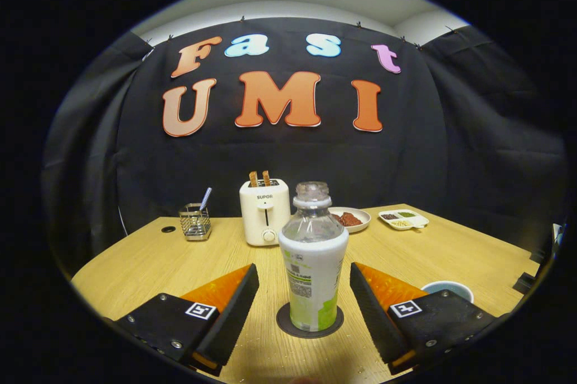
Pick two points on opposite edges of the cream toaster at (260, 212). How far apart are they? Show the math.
Real span ≈ 11.4 cm
Edges: (242, 214), (290, 210)
Span in pixels = √((290 - 242)² + (214 - 210)²) = 48 px
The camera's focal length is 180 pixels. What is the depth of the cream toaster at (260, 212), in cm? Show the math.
Depth = focal length · real span / span in pixels = 180 · 11.4 / 48 = 42.8 cm
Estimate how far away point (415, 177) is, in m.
0.779
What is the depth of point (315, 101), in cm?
63.1
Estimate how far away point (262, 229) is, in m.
0.415
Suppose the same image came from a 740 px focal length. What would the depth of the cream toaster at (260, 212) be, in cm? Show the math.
Depth = focal length · real span / span in pixels = 740 · 11.4 / 48 = 175.8 cm
